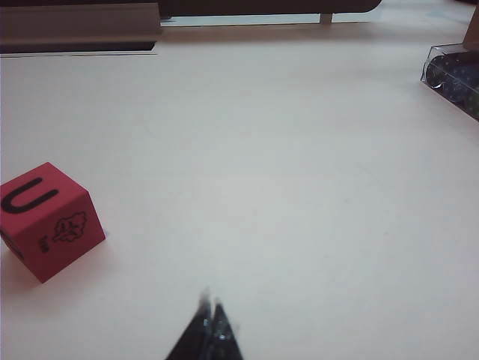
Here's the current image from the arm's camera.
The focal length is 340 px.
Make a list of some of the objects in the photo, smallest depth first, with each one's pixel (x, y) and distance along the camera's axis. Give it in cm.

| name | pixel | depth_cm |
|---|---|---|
| red letter cube | [49, 220] | 21.7 |
| clear plastic box | [452, 70] | 41.6 |

